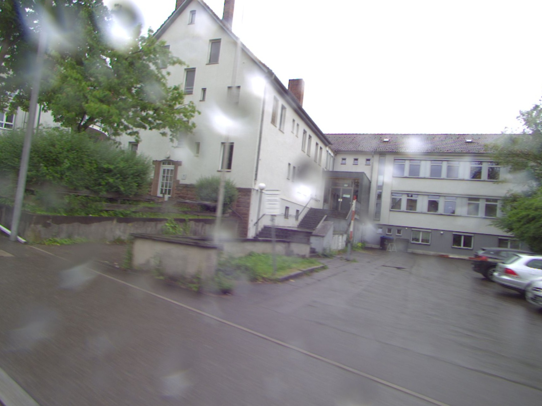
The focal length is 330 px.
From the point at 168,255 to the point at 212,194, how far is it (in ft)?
32.4

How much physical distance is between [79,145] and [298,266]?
279 inches

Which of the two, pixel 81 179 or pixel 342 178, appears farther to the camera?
pixel 342 178

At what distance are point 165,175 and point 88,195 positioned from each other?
38.7ft

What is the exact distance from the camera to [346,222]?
2413cm

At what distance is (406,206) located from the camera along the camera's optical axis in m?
32.9

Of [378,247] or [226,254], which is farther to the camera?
[378,247]

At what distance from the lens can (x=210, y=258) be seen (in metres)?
6.33

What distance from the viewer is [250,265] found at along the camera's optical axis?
8231 mm

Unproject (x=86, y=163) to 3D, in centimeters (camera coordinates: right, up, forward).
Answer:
(-511, 104, 951)

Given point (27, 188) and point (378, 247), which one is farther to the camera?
point (378, 247)

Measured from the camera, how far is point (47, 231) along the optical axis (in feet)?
27.8

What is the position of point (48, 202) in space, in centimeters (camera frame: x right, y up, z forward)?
(-578, 0, 894)

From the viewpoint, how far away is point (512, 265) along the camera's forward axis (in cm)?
1067

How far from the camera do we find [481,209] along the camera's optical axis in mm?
30258

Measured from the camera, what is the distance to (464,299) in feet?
30.8

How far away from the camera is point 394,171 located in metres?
33.8

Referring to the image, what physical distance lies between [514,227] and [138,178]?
26036 mm

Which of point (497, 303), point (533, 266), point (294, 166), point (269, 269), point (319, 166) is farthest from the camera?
point (319, 166)

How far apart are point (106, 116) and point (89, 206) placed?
275cm

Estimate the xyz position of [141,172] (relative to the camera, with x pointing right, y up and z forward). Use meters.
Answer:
(-4.36, 0.98, 11.49)

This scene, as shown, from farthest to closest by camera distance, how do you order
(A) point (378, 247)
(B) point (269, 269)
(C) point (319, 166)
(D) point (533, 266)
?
1. (A) point (378, 247)
2. (C) point (319, 166)
3. (D) point (533, 266)
4. (B) point (269, 269)

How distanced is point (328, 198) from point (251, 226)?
19149 mm
